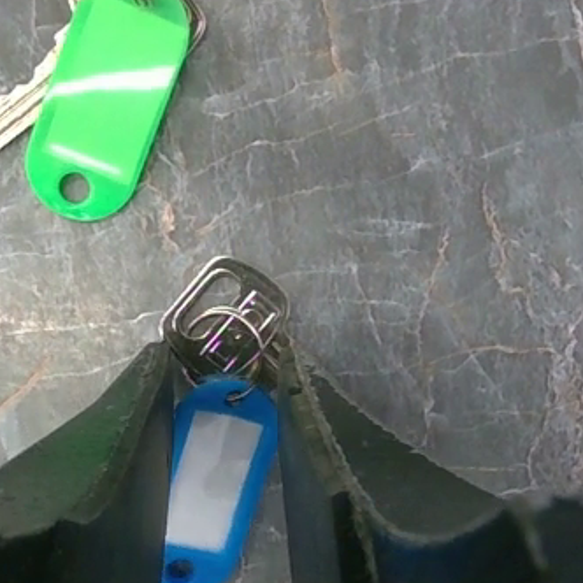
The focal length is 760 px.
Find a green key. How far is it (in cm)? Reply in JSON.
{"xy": [123, 50], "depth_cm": 14.3}
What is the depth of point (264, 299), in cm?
15.4
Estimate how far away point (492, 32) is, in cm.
14.8
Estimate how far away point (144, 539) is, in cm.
10.1
